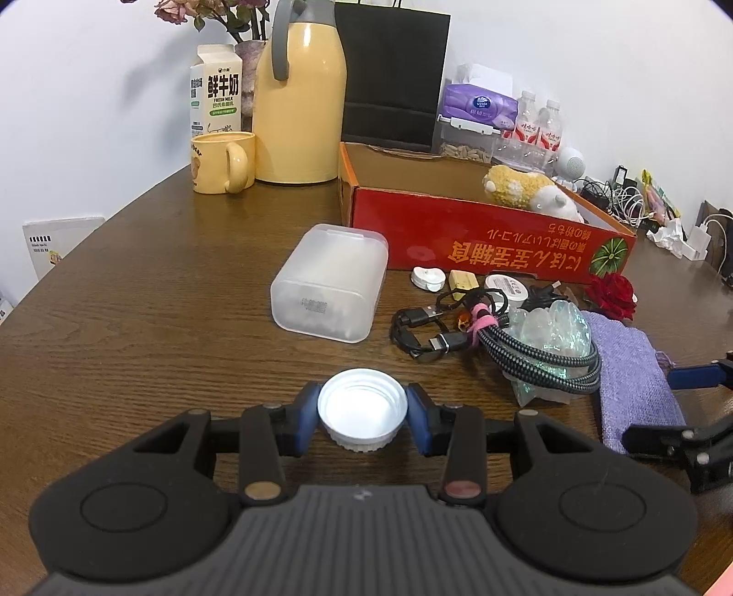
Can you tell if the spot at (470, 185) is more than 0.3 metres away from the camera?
Yes
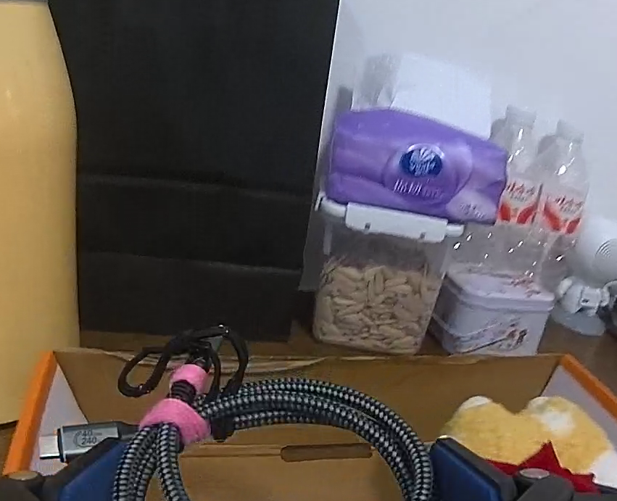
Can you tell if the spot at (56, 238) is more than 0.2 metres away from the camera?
Yes
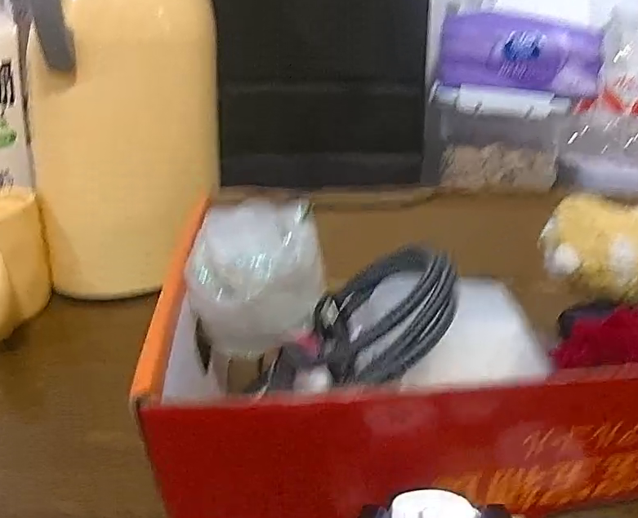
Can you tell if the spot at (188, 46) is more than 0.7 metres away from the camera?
No
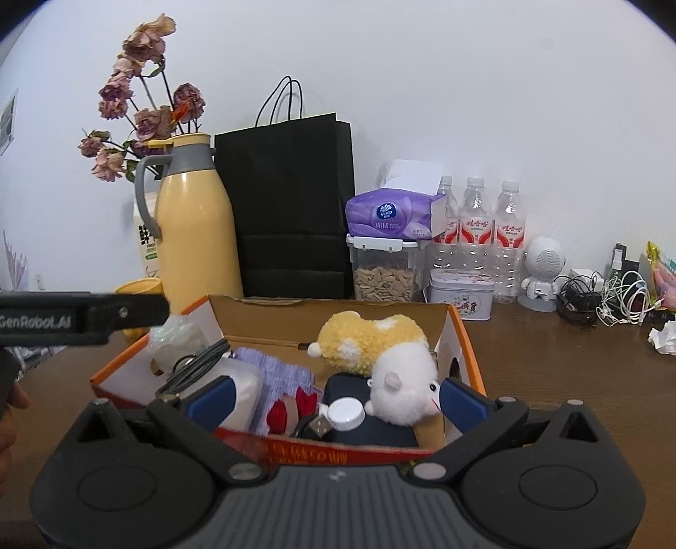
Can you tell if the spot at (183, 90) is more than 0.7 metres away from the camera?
No
